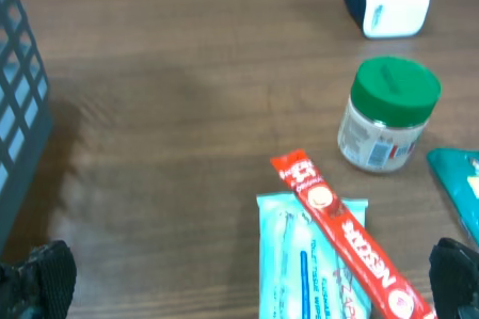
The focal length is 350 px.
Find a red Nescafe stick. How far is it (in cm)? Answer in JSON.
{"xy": [405, 309], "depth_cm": 20.1}
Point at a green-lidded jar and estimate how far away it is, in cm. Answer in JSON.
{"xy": [396, 85], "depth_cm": 26.9}
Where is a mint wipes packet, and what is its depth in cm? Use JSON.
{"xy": [313, 296], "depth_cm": 20.7}
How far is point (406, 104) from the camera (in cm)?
25.6
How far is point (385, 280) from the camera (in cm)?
21.2
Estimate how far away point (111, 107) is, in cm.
36.8
